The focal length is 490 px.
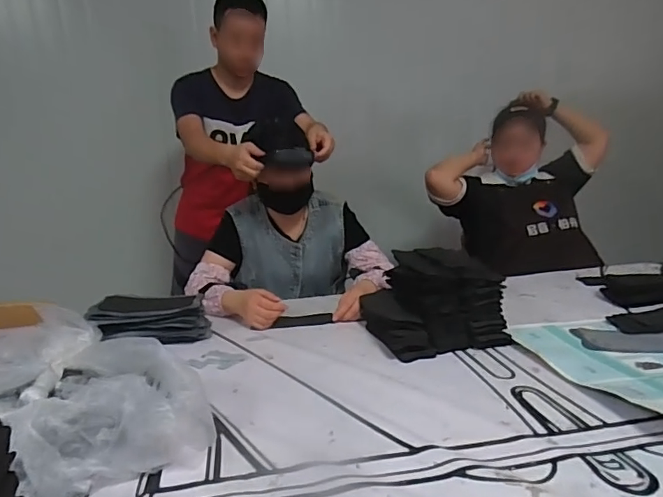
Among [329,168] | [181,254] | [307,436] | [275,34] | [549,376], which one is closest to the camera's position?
[307,436]

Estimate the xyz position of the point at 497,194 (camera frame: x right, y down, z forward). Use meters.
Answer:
(0.567, -0.187, 1.709)

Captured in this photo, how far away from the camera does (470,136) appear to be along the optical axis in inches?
94.96

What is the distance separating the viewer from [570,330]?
3.114ft

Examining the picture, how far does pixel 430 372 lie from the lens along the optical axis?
840 millimetres

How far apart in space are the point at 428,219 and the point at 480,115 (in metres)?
0.55

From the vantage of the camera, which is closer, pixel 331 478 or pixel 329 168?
pixel 331 478

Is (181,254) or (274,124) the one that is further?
(181,254)

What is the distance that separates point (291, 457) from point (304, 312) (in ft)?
1.61

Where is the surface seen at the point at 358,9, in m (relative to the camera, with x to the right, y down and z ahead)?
(0.113, -1.013, 2.080)

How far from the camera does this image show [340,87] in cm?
219.7

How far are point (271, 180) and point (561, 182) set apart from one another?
40.54 inches

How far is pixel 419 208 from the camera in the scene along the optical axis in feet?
8.07

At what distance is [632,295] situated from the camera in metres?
1.10

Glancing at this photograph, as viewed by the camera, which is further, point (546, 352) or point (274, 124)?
point (274, 124)

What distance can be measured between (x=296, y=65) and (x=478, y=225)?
109.6 centimetres

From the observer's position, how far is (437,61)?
225.1 centimetres

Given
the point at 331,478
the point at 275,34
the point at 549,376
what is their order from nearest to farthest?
1. the point at 331,478
2. the point at 549,376
3. the point at 275,34

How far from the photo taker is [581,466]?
0.59 metres

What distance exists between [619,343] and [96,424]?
0.87 metres

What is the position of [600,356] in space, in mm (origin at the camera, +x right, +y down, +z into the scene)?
(454, 183, 855)

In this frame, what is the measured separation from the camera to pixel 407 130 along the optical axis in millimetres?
2323

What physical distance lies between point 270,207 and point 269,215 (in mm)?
27
